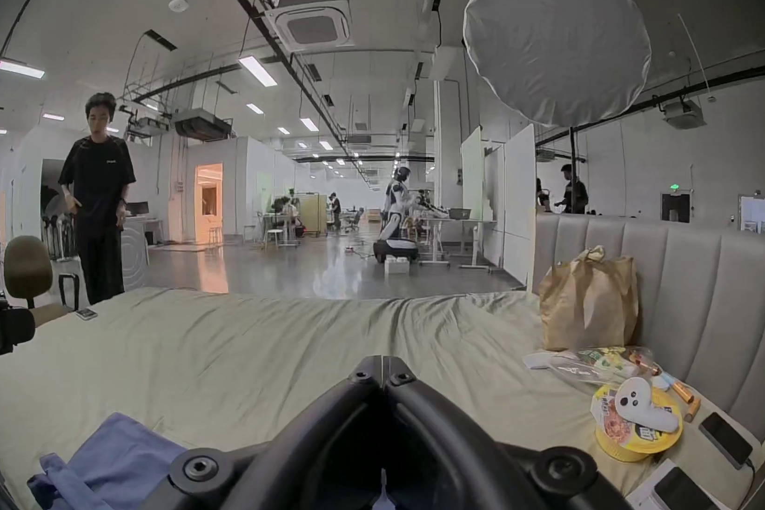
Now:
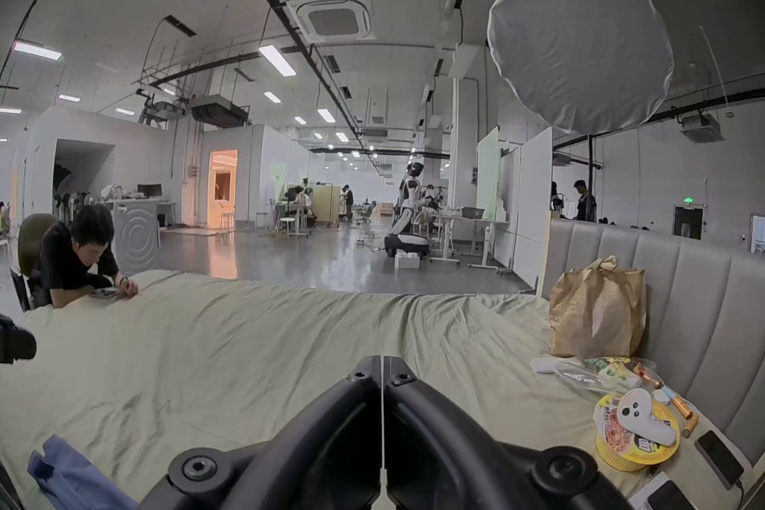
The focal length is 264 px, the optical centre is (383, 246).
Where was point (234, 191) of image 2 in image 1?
[221, 205]
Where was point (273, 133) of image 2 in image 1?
[257, 145]
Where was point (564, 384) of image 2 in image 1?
[559, 378]
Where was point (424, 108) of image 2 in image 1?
[406, 112]
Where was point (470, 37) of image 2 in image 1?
[448, 39]
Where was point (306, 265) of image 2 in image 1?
[297, 275]
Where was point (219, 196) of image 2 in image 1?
[206, 211]
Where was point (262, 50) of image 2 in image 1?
[243, 61]
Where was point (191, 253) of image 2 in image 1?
[181, 270]
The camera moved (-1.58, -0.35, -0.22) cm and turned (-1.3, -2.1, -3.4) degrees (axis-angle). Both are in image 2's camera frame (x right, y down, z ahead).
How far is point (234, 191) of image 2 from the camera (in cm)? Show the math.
Same point in image 1: (221, 205)
Lens distortion: too large to triangulate
Depth ≈ 655.8 cm
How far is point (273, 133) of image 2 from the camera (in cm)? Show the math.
Same point in image 1: (257, 145)
Lens distortion: too large to triangulate
Depth ≈ 665.8 cm
